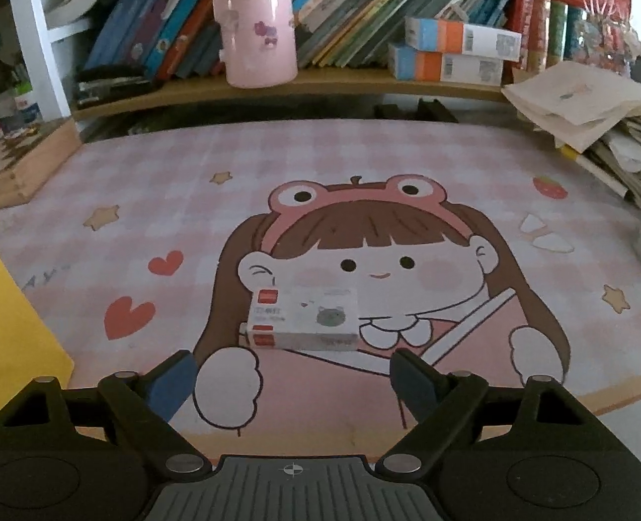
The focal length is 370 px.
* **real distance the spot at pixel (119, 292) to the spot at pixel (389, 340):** 17 cm
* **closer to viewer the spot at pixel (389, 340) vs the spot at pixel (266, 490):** the spot at pixel (266, 490)
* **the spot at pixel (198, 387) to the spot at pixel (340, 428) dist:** 7 cm
